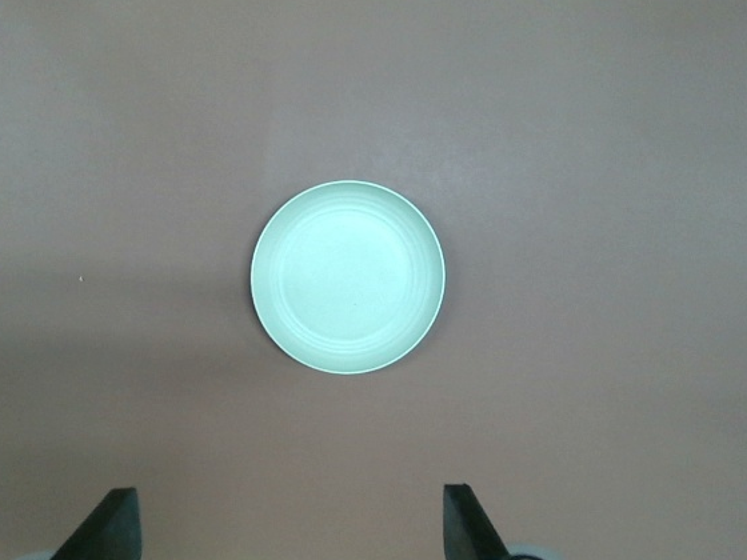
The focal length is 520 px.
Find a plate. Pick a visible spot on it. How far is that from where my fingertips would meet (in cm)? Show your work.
Where the fingertips would meet: pixel (292, 495), depth ≈ 16.4 cm
Plate: pixel (347, 262), depth ≈ 60.9 cm
Forward = object depth - fingertip depth = 60.9 - 16.4 = 44.5 cm
Right of the fingertips ≈ 3.6 cm
Down from the fingertips ≈ -11.3 cm
Straight-line distance = √(forward² + right² + down²) = √(44.5² + 3.6² + (-11.3)²) = 46.1 cm
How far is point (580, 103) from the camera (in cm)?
58.8
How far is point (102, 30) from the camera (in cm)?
56.4
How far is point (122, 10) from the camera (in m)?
0.56
